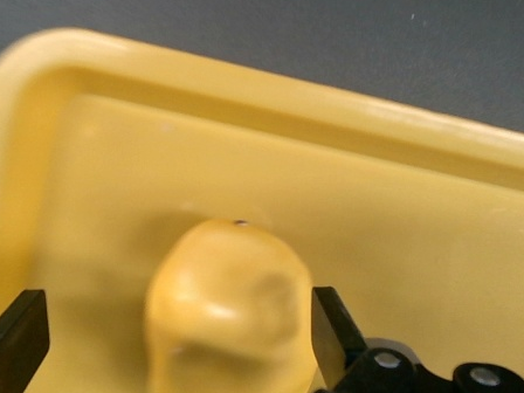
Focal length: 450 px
**Question:** The tray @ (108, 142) is how far from the camera?
**Answer:** approximately 20.3 cm

**Question:** Relative to my fingertips, how far to the side is the tray?
**Answer:** left: 3.5 cm

